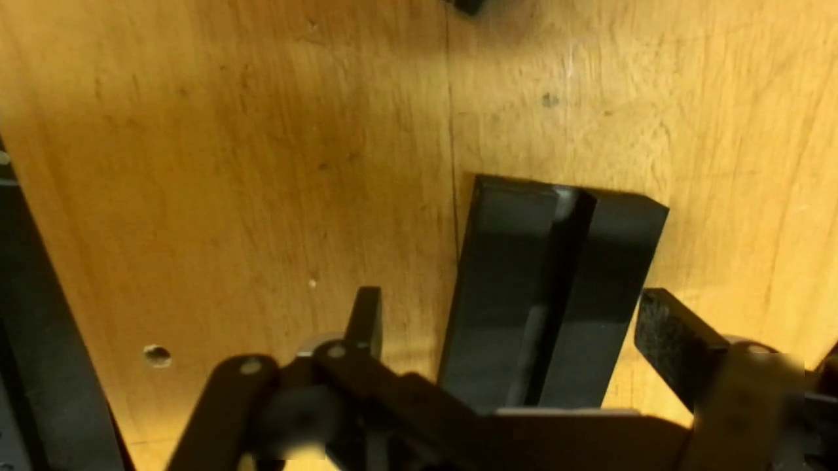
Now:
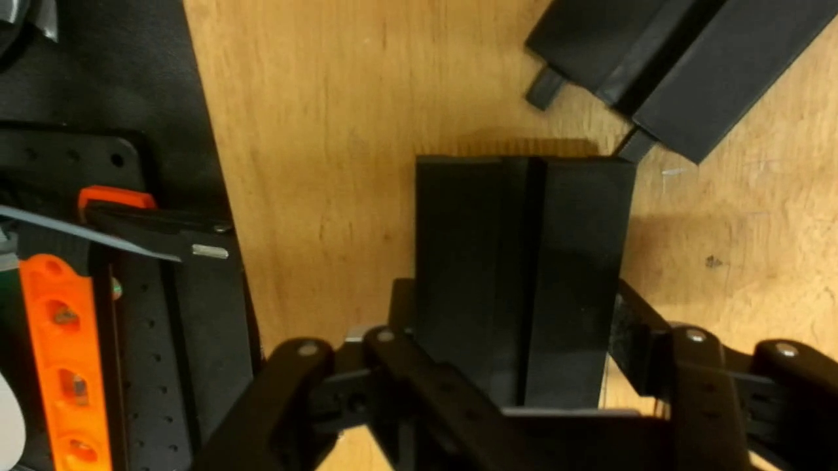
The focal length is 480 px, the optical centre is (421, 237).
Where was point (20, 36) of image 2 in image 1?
out of view
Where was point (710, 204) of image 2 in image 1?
[540, 30]
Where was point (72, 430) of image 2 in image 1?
out of view
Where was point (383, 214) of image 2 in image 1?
[175, 61]
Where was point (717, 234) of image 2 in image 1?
[550, 66]
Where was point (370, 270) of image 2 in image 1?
[170, 137]
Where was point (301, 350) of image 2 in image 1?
on the gripper
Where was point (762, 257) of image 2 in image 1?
[597, 91]
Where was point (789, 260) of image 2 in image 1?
[623, 93]
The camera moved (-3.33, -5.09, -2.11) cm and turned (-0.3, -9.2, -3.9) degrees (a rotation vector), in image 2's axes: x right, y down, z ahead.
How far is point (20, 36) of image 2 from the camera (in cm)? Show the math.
Match in image 1: out of view, so can't triangulate
Estimated depth: about 25.4 cm
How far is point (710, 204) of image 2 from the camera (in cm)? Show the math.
Match in image 1: (540, 30)
Lens distortion: small
Without the rotation = (540, 30) rotated by (0.3, 9.2, 3.9) degrees = (641, 27)
Disparity in y = 27 - 204 = -177 px
Pixels from centre = 27 - 237 = -210 px
Depth = (focal length * move down - pixels from centre * move ahead) / disparity = (480 * (-5.09) - (-210) * (-2.11)) / (-177) = (-2443.2 - 443.1) / (-177) = -2886.3 / (-177) = 16.3 cm
